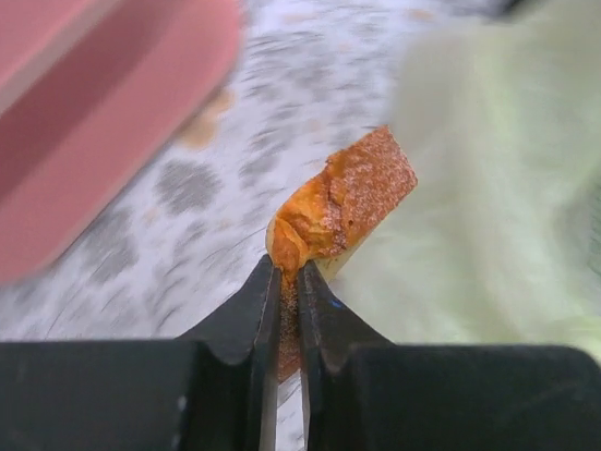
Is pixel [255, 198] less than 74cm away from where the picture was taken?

Yes

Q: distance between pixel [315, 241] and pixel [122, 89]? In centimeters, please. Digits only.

35.2

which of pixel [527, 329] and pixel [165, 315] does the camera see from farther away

pixel [165, 315]

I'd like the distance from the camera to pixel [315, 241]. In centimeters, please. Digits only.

13.2

